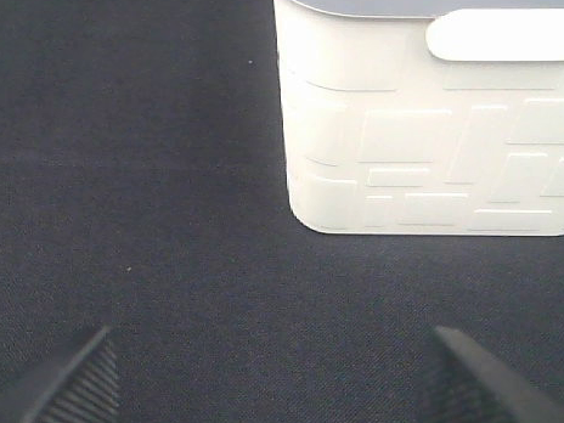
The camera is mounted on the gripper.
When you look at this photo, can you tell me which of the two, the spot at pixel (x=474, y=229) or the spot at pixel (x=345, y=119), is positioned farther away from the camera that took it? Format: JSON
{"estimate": "spot at pixel (x=474, y=229)"}
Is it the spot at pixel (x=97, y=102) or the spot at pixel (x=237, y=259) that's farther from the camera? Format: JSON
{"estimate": "spot at pixel (x=97, y=102)"}
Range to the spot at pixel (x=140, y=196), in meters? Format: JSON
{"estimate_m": 0.470}
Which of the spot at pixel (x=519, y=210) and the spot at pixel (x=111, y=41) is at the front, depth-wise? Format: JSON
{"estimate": "spot at pixel (x=519, y=210)"}
